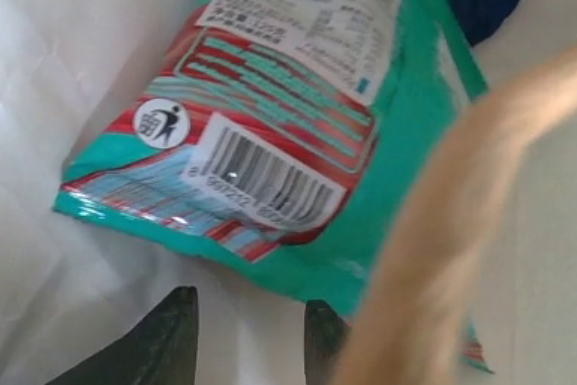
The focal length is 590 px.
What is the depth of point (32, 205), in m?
0.123
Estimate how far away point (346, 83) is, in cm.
15.0
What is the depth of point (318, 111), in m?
0.144
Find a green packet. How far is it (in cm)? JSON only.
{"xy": [294, 111], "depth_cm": 14.2}
